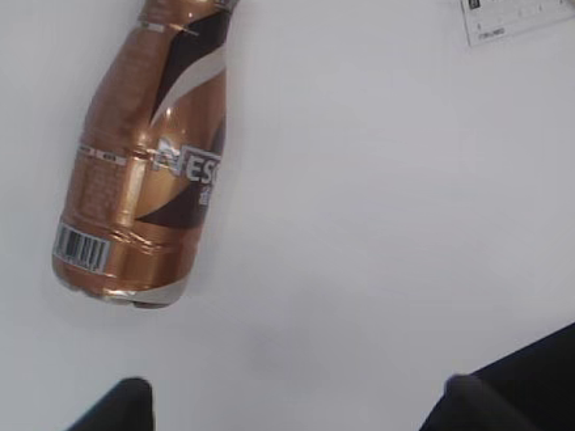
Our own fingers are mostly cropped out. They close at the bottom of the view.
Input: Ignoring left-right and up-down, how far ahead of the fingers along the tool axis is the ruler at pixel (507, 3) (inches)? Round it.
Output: The forward distance from the fingertips along the gripper's pointing direction to the ruler at pixel (507, 3) is 9 in.
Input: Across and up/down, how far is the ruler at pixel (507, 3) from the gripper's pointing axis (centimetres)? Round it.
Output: The sideways and vertical offset from the gripper's axis to the ruler at pixel (507, 3) is 10 cm right and 7 cm up.
